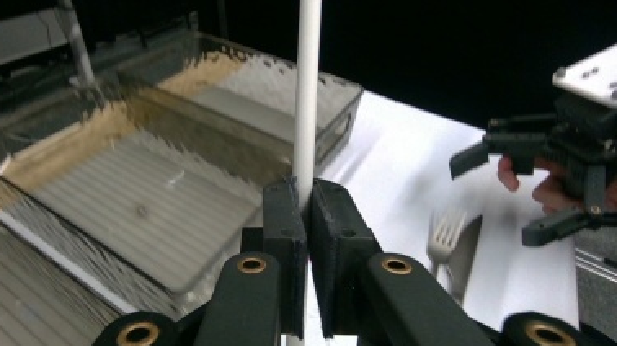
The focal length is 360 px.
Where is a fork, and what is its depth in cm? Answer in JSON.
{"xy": [448, 222], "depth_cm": 37.3}
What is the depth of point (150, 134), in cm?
40.6
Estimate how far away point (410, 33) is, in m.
0.933
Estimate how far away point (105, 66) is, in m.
2.064
